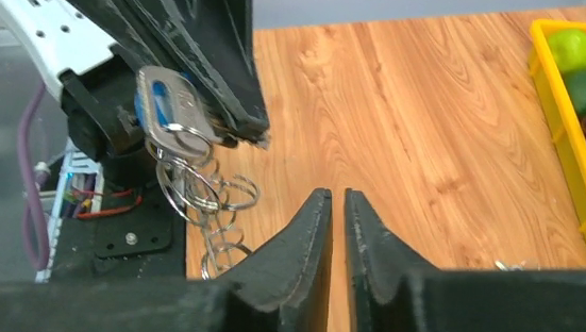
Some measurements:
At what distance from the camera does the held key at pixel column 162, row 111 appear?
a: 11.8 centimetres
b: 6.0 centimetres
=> a: 11.8 centimetres
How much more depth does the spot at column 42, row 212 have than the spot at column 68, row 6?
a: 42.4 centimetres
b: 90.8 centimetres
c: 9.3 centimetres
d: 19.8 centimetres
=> c: 9.3 centimetres
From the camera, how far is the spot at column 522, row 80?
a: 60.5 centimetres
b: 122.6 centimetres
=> a: 60.5 centimetres
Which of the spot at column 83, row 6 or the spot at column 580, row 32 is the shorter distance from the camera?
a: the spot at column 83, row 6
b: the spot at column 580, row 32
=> a: the spot at column 83, row 6
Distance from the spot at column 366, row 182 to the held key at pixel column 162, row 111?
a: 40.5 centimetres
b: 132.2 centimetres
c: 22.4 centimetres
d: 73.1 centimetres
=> a: 40.5 centimetres
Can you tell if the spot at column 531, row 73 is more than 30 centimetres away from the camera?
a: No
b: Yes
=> b: Yes
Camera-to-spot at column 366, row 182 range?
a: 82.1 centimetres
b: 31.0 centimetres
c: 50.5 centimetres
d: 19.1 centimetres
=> c: 50.5 centimetres
